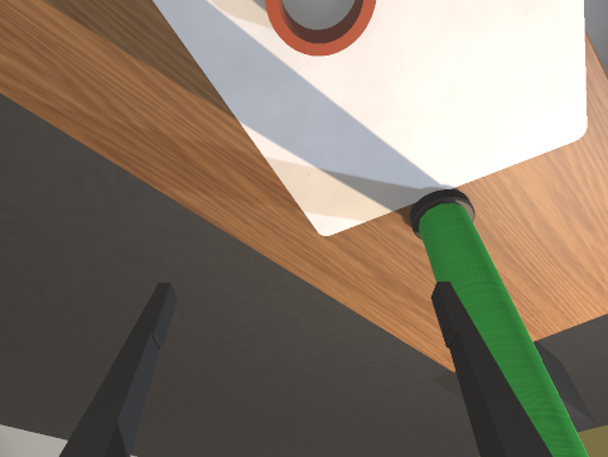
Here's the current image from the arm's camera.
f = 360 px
Depth estimate for the spot at (110,299), please.
Options: 2084 mm | 3826 mm

2084 mm

Estimate how far the spot at (47,154) lies from the spot at (534,111) in the physical scene.
Options: 5626 mm | 3039 mm | 10414 mm | 1642 mm

1642 mm

Please give distance of the spot at (216,120) from the spot at (11,219).
Options: 749 mm | 493 mm | 1734 mm | 1140 mm

1734 mm

Guess how far the spot at (11,219) is from the lens.
Options: 910 mm | 271 mm | 1667 mm | 497 mm

1667 mm

